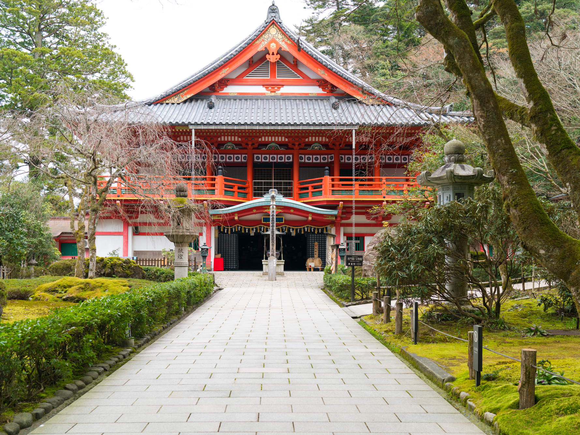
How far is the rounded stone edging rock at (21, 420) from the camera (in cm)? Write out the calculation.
Endpoints: (13, 420), (33, 420)
Real span ~ 18.0 cm
Apparent span = 33 - 13 = 20 px
Focal length ~ 450 px
Distance from the camera = focal length * real span / apparent span = 450 * 18.0 / 20 = 405.0 cm
